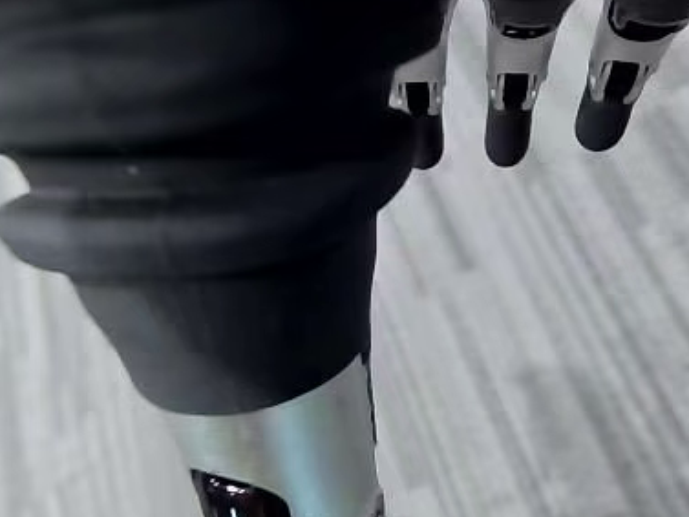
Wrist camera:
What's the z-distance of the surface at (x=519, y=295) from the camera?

Approximately 66.9 cm

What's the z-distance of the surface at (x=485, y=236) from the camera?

Approximately 72.0 cm

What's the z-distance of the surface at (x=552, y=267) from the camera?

Approximately 64.7 cm

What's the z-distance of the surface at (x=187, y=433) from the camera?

Approximately 7.2 cm

